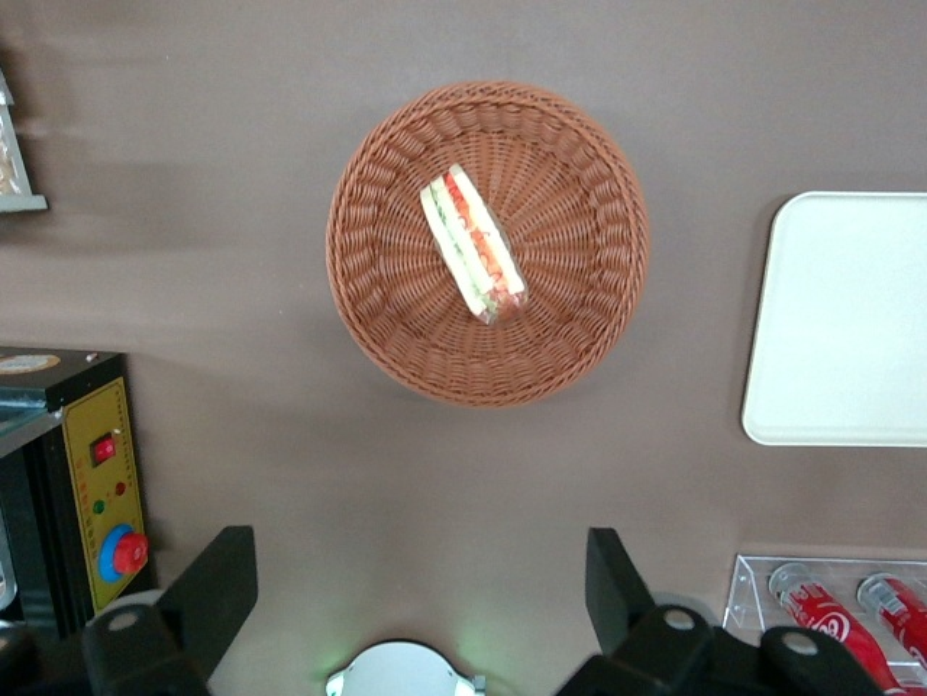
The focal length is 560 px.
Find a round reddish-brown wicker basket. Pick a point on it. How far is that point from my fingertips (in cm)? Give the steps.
Where the fingertips would meet: at (425, 535), depth: about 16.3 cm
Round reddish-brown wicker basket: at (580, 261), depth: about 54.9 cm
Ahead = object depth - fingertip depth = 54.9 - 16.3 = 38.6 cm
Right of the fingertips: about 12.2 cm
Down from the fingertips: about -14.4 cm
Distance = sqrt(ahead^2 + right^2 + down^2) = sqrt(38.6^2 + 12.2^2 + (-14.4)^2) = 43.0 cm
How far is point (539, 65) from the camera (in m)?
0.513
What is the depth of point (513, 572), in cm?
66.9
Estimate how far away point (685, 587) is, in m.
0.672
